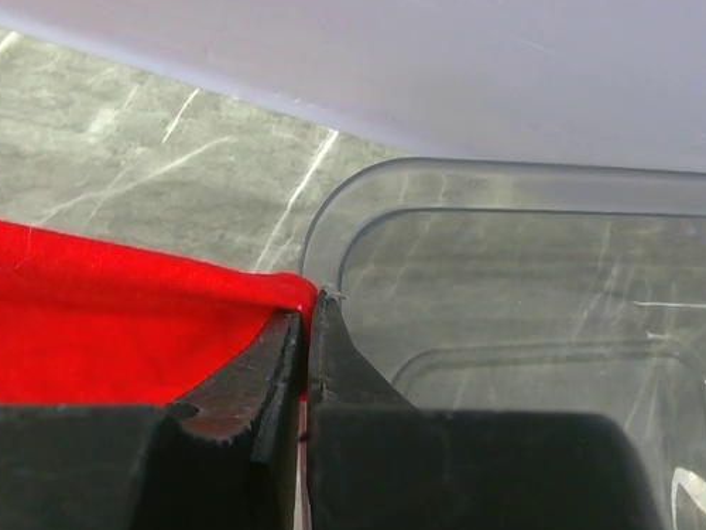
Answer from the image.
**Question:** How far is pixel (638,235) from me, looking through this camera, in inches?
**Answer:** Depth: 12.4 inches.

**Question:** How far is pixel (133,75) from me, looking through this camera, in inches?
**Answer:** Depth: 9.6 inches.

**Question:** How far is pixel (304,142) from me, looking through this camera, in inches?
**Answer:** Depth: 10.4 inches.

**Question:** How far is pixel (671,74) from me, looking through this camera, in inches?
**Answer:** Depth: 8.2 inches.

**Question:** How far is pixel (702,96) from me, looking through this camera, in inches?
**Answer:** Depth: 8.5 inches.

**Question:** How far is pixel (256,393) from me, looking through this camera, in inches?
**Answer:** Depth: 3.3 inches.

